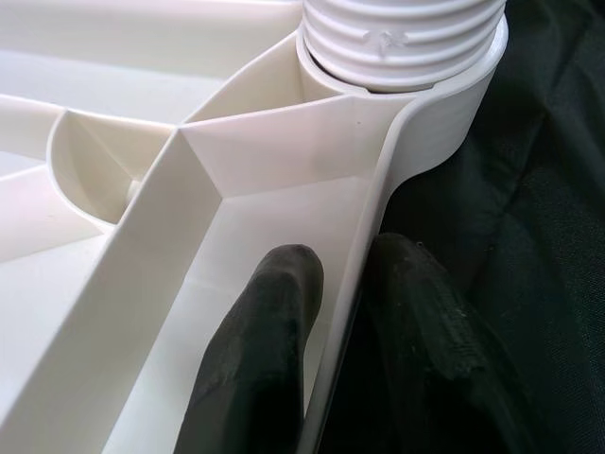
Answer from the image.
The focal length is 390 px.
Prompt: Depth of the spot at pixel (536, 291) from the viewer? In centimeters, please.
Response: about 10.4 centimeters

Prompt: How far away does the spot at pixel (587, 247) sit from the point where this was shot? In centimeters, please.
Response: about 10.6 centimeters

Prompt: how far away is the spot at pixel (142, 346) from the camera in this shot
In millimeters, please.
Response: about 118 millimeters

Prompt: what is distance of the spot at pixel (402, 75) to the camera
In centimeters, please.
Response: about 9.7 centimeters

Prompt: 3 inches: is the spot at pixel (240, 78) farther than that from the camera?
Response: yep

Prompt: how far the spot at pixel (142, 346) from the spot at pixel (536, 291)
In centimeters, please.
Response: about 11.6 centimeters

